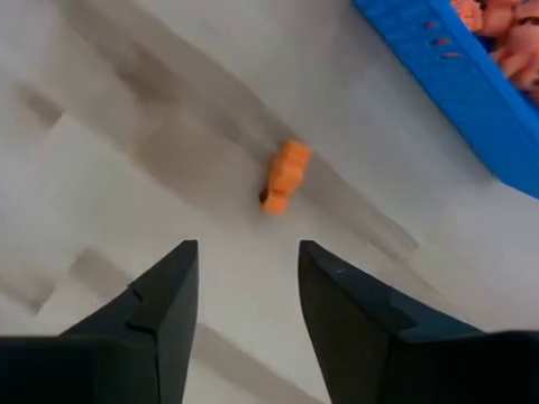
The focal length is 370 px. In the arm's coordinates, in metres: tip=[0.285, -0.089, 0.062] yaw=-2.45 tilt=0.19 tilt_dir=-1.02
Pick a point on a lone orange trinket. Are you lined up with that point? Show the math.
Lone orange trinket: at (282, 177)
Spot straight below the gripper: (239, 213)
Gap right in the picture ~ 0.017 m
Gap up in the picture ~ 0.019 m
Picture right, in the arm's axes = (cos(yaw), sin(yaw)) = (cos(-2.45), sin(-2.45)) = (-0.770, -0.638)
Picture up, in the arm's axes = (-sin(yaw), cos(yaw)) = (0.638, -0.770)
Move = gap right * picture right + gap up * picture up = 0.017 * (-0.770, -0.638) + 0.019 * (0.638, -0.770) = (-0.001, -0.025) m
Goal = tip + move = (0.285, -0.089) + (-0.001, -0.025) = (0.284, -0.114) m
Distance to move = sqrt((-0.001)**2 + (-0.025)**2) = 0.025 m
Lined up (within 0.02 m)? 0.025 >= 0.02, so no
